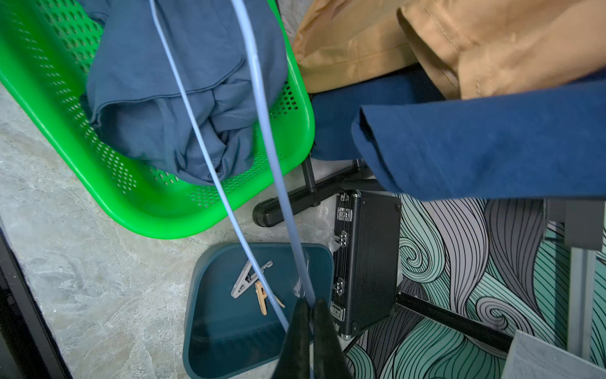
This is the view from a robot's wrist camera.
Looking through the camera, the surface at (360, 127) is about 6.4 inches away.
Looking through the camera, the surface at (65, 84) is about 8.9 inches away.
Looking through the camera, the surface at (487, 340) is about 21.6 inches away.
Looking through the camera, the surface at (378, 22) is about 9.1 inches away.
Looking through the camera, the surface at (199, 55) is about 9.6 inches away.
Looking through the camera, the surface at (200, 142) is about 10.2 inches away.
